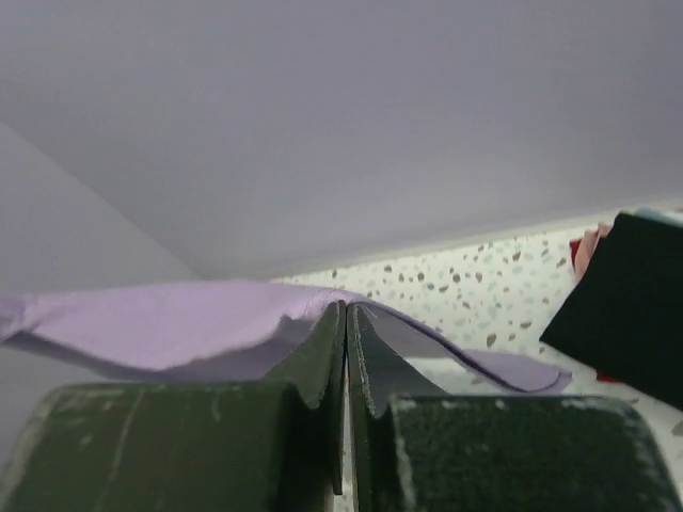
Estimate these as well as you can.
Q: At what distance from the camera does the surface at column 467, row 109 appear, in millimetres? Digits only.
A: 606
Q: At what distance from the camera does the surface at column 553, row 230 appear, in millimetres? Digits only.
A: 736
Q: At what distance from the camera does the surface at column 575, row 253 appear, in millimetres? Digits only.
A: 686
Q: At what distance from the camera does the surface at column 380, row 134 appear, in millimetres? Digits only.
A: 663
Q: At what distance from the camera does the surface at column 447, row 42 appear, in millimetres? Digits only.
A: 531
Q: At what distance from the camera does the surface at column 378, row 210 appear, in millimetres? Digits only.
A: 810
